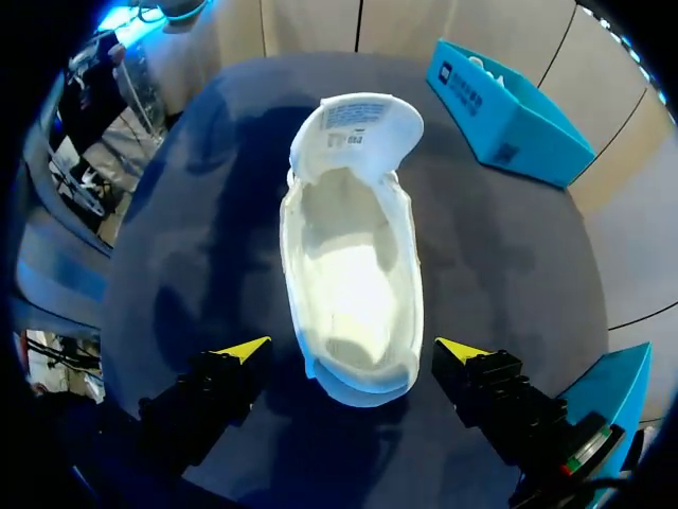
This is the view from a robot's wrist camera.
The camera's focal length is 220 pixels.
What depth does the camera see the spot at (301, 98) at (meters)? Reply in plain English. In camera coordinates, the spot at (301, 98) has a depth of 0.355 meters.
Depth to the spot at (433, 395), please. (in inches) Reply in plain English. Looking through the camera, the spot at (433, 395) is about 7.5 inches away.
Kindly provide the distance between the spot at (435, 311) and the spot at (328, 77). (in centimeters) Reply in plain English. The distance separating the spot at (435, 311) and the spot at (328, 77) is roughly 54.5 centimeters.
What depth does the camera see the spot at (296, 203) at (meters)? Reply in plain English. From where the picture was taken, the spot at (296, 203) is about 0.129 meters away.
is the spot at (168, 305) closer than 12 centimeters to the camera No
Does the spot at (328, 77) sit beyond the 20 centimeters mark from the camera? Yes
